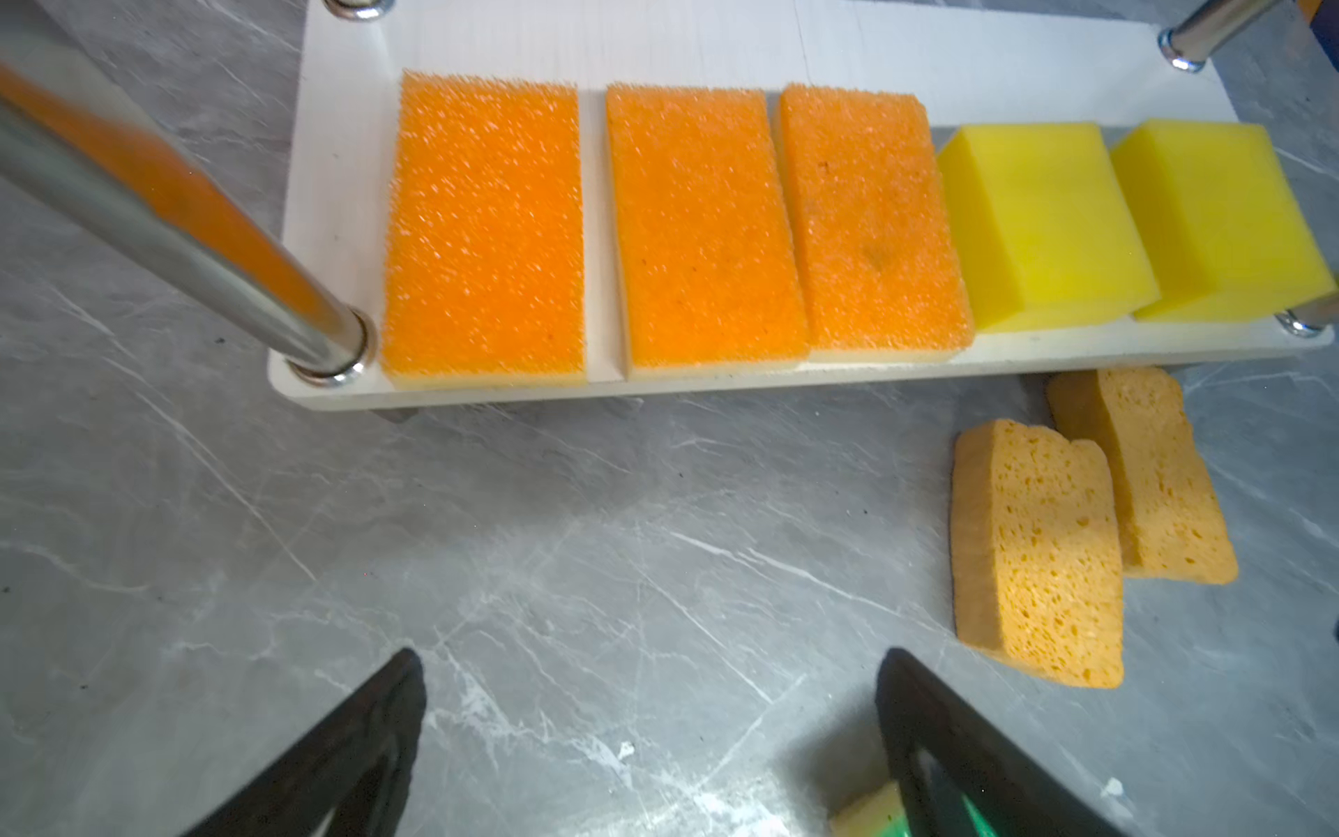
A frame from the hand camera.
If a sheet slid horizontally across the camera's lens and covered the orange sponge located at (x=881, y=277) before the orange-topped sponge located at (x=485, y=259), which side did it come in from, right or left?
Right.
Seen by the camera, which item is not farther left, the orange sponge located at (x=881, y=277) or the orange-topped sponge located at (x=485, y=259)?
The orange sponge.
